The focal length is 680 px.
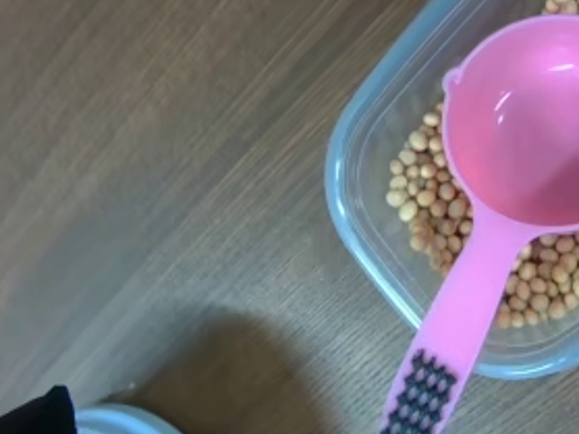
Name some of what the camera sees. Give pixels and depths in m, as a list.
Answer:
- pink scoop (553, 136): 0.224 m

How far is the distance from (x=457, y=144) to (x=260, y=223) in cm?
14.3

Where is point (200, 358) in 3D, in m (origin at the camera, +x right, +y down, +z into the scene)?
(-0.044, 0.073, 0.367)

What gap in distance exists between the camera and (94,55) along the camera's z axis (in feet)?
1.307

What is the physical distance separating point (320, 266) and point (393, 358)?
0.181 feet

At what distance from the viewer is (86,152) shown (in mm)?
404

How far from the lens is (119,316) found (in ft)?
1.296

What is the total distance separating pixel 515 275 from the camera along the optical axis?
0.235m

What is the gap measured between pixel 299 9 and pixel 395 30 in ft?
0.172

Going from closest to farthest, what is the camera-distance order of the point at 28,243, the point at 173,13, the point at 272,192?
1. the point at 272,192
2. the point at 173,13
3. the point at 28,243

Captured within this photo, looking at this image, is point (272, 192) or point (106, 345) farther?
point (106, 345)

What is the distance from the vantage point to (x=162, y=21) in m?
0.371

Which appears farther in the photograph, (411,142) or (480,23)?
(411,142)

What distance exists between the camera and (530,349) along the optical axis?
8.17 inches

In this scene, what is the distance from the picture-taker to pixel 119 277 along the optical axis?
394 mm

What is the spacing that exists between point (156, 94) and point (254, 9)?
0.243 feet

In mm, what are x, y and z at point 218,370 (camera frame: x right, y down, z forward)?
(-34, 79, 361)

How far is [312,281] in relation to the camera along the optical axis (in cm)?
32.9
